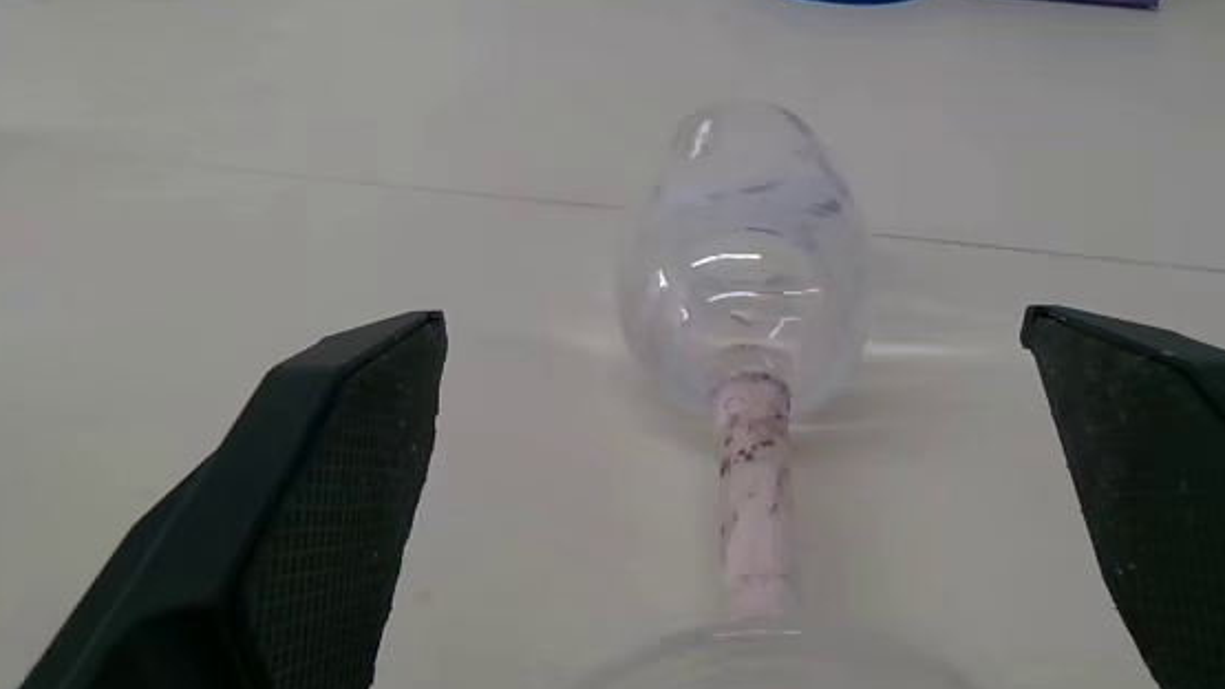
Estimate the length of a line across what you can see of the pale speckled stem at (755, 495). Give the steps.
Physical size ≈ 1.2 cm
Edges: (723, 496), (791, 494)
Size in pixels = sqrt((791 - 723)^2 + (496 - 494)^2) = 68 px
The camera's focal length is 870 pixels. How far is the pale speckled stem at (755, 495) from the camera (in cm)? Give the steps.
Depth = focal length * physical size / size in pixels = 870 * 1.2 / 68 = 15.4 cm
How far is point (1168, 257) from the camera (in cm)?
29.0
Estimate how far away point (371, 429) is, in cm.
7.8
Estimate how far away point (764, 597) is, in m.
0.143
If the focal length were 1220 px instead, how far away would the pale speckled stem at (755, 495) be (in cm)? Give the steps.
Depth = focal length * physical size / size in pixels = 1220 * 1.2 / 68 = 21.5 cm
